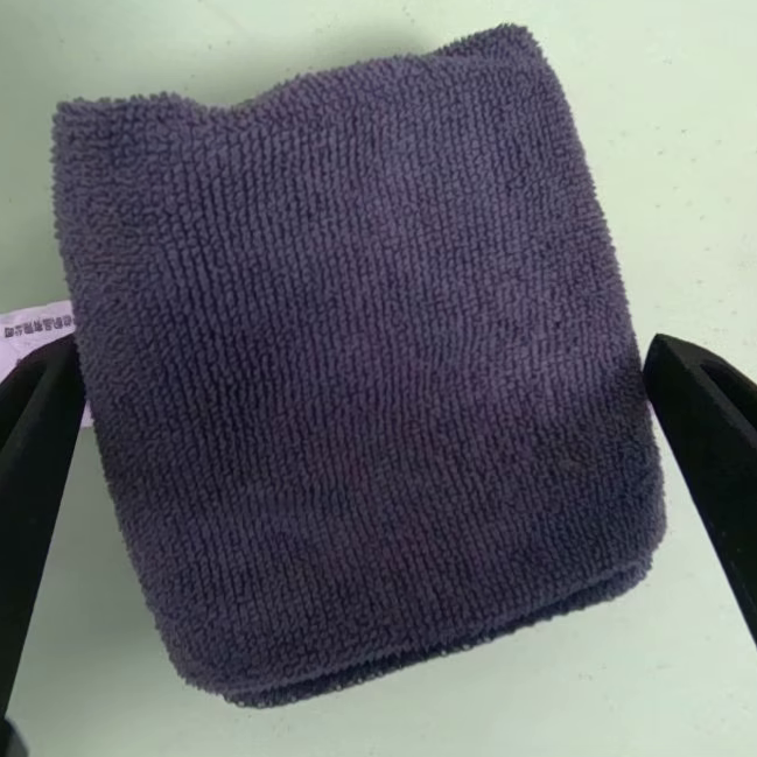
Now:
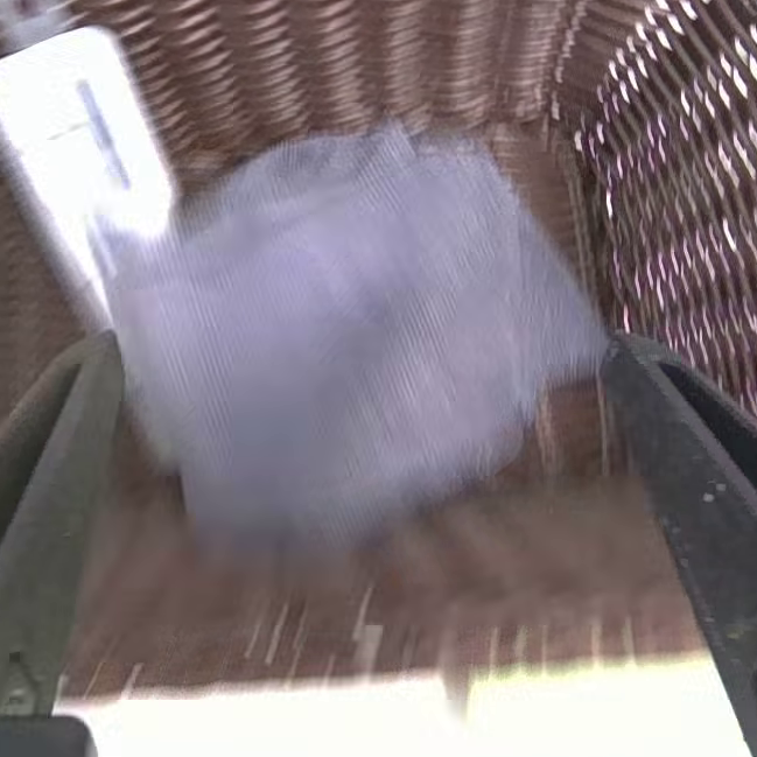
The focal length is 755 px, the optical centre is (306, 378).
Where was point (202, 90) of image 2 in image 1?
out of view
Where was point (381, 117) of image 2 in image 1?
out of view
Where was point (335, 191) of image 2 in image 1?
out of view
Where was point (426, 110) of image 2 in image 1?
out of view
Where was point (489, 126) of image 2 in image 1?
out of view
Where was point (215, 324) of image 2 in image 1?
out of view
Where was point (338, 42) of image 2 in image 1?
out of view
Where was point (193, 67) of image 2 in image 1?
out of view
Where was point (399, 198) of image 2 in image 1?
out of view
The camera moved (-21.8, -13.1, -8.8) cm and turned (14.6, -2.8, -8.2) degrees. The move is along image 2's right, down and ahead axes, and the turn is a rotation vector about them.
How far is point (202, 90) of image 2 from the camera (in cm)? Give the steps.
In image 1: out of view, so can't triangulate
Depth ~ 26.9 cm
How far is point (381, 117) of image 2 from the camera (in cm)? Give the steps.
In image 1: out of view, so can't triangulate
Depth ~ 28.4 cm
